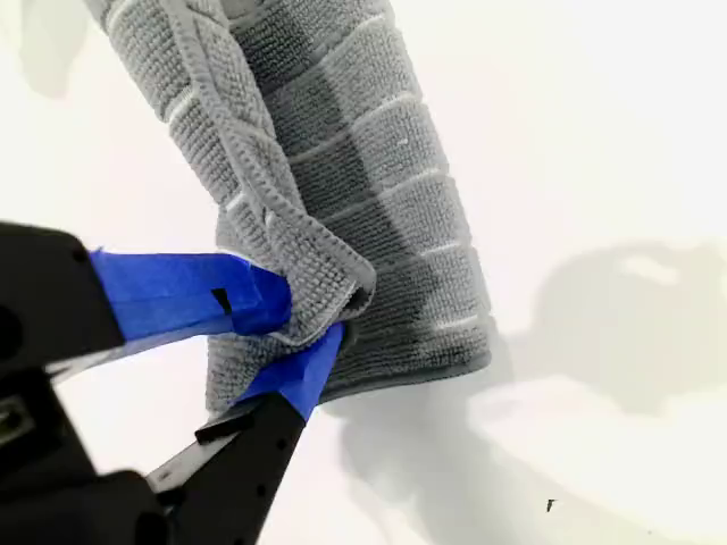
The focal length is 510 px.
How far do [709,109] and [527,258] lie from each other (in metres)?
0.063

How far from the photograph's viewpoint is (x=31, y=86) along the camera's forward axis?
8.41 inches

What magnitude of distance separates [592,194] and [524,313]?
0.044 m

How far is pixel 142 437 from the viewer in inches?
9.24

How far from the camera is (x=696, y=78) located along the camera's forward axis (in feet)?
0.453

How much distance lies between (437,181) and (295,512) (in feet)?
0.521

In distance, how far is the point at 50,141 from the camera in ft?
0.706

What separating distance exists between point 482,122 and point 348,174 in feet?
0.146

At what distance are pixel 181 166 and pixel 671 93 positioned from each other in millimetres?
165

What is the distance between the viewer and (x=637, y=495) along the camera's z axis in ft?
0.576

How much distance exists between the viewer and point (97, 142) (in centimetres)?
20.7

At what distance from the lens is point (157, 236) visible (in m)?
0.210

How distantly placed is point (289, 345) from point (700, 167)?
0.403 feet

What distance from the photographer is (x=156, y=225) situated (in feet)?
0.685

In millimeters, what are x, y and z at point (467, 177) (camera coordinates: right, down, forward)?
(32, -30, 165)

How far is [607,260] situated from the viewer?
159 millimetres

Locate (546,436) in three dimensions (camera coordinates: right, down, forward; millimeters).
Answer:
(63, 58, 181)

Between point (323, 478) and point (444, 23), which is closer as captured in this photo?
point (444, 23)

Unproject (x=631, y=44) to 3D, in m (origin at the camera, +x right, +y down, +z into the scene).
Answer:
(0.072, -0.062, 0.141)

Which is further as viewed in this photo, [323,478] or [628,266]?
[323,478]
